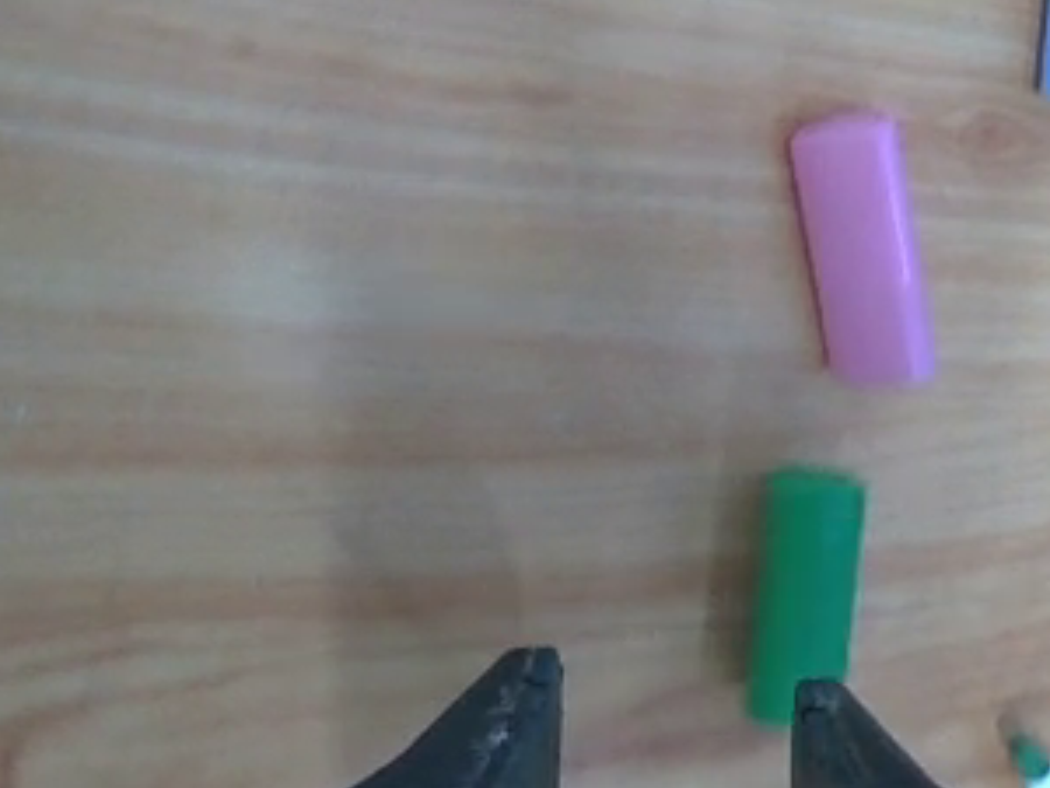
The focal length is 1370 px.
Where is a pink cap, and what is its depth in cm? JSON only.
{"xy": [859, 246], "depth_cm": 15.6}
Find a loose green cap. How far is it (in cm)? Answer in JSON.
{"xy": [803, 597], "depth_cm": 16.4}
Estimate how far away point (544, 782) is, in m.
0.14
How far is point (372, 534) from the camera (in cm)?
14.3
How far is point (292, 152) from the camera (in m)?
0.13
